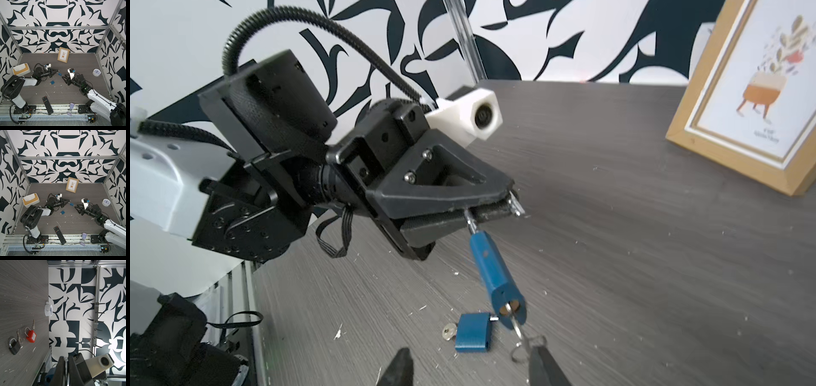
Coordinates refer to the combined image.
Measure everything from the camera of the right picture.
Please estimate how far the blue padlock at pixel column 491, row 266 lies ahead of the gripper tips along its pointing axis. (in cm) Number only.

3.9

